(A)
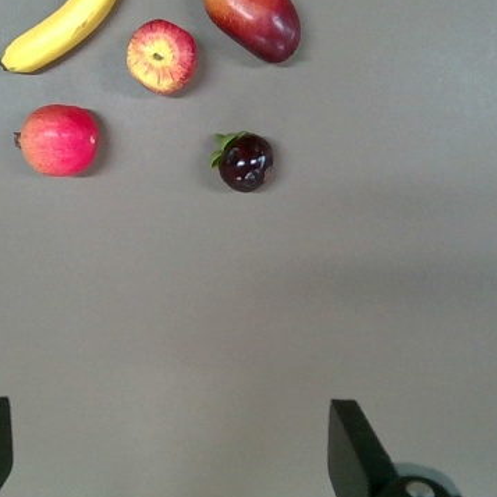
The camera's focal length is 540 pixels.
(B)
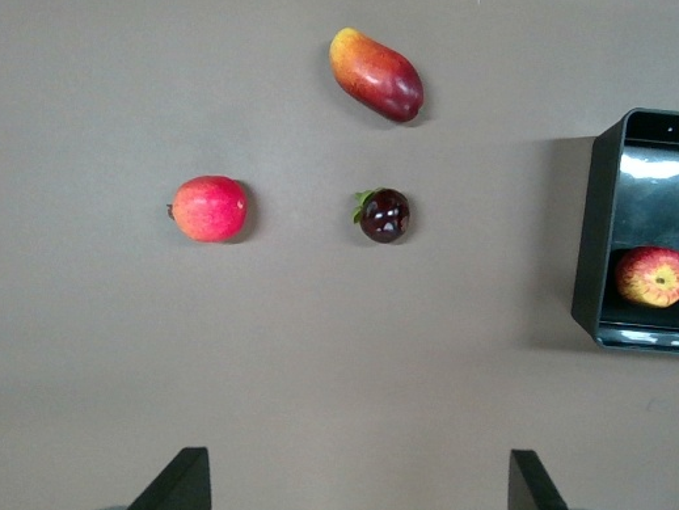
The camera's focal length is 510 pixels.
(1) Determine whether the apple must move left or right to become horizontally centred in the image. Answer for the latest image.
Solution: left
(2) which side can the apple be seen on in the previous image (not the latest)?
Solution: left
